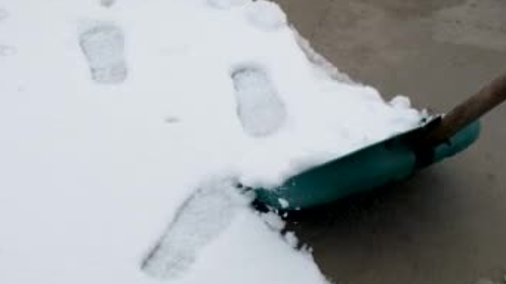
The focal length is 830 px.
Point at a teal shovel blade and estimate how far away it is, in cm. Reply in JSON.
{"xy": [361, 169], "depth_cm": 140.2}
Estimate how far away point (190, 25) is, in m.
1.801
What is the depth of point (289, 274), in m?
1.430
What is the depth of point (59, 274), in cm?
143.3
